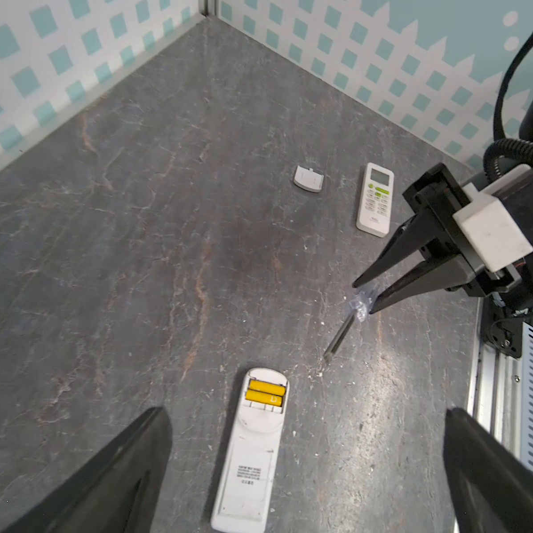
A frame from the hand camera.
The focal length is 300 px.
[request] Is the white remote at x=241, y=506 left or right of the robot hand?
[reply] Left.
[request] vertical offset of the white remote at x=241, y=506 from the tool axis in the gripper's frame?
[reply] Down: 26.0 cm.
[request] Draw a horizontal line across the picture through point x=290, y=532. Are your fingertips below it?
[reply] No.
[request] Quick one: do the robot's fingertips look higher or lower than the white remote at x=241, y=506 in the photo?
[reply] Higher.
